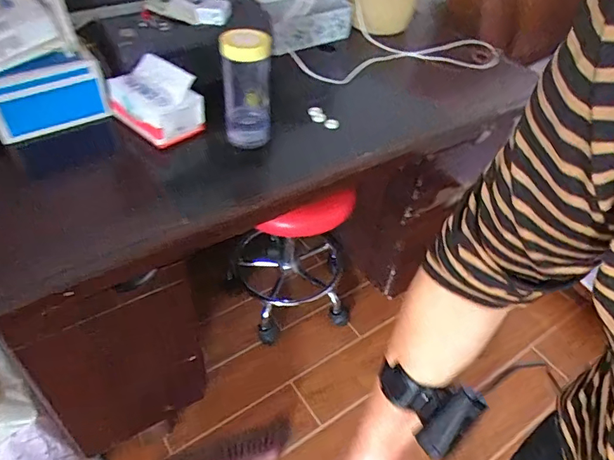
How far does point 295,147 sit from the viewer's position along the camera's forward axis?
1077 mm

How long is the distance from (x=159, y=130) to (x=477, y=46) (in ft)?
2.47

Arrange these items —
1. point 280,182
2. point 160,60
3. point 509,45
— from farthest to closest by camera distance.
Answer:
point 509,45, point 280,182, point 160,60

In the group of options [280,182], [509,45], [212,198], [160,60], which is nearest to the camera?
[160,60]

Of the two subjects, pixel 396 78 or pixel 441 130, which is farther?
pixel 396 78

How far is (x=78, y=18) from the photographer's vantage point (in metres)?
0.88

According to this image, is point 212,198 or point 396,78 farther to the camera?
point 396,78

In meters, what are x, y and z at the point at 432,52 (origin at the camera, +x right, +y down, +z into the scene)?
(0.293, -0.414, 1.105)

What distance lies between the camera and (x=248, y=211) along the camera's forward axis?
2.324 ft

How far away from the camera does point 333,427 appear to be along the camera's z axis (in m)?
1.23

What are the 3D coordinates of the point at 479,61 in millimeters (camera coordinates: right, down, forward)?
(392, -383, 1071)

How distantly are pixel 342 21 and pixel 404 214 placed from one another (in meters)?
0.47

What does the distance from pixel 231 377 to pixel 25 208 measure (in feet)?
2.39

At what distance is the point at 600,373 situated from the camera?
1.379 feet

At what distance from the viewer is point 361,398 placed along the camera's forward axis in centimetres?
126.8

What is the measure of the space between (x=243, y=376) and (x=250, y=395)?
0.176 feet

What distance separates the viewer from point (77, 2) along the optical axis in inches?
34.29

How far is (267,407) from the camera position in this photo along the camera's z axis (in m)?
1.25

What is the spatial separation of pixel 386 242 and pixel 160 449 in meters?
0.77

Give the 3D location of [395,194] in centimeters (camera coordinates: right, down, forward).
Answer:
(20.7, -8.4, 110.6)

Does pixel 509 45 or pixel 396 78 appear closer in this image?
pixel 396 78

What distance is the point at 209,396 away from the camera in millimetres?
1262

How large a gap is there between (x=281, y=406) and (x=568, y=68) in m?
1.17
